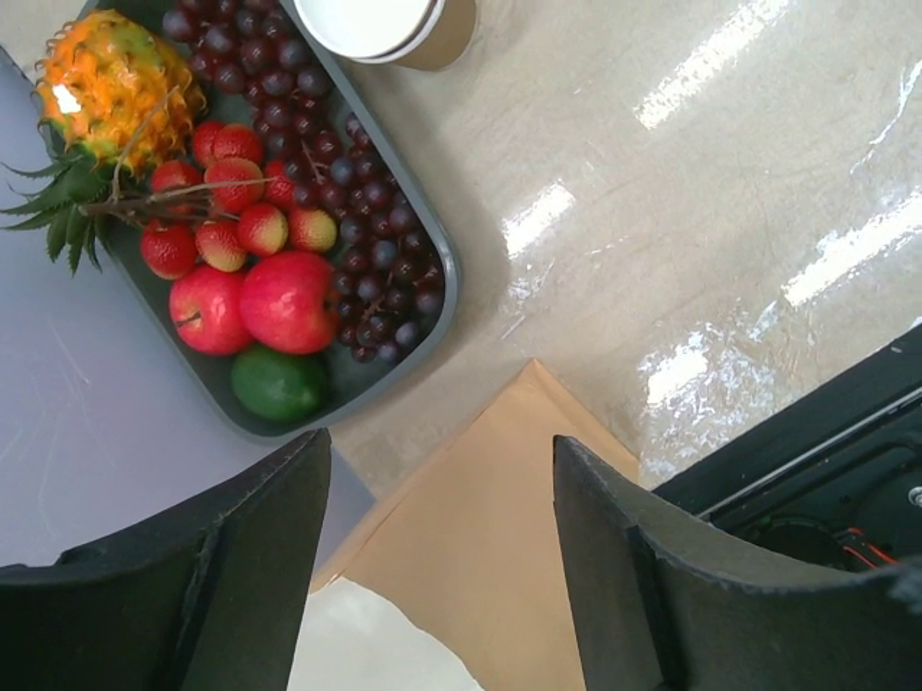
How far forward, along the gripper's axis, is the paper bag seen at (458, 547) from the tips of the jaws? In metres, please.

approximately 0.010 m

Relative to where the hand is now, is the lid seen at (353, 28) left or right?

left

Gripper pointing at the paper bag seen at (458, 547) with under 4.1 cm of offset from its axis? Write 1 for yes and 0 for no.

0

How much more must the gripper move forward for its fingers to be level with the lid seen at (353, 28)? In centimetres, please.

approximately 25.3 cm

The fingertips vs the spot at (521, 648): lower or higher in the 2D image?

higher

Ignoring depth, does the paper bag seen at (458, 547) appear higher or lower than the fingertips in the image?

lower

